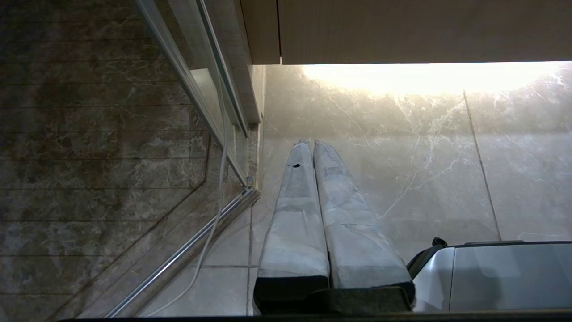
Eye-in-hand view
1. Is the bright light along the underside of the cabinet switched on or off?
Switched on
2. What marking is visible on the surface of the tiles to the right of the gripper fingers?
Pale, marble-like veins
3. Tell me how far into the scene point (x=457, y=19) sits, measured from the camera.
It's about 482 mm away.
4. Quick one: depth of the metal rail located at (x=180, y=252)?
601 mm, roughly.
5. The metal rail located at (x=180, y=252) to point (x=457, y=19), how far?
Around 669 mm.
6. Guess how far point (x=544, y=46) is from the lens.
Close to 540 mm.
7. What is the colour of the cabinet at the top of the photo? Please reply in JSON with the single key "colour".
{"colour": "brown"}
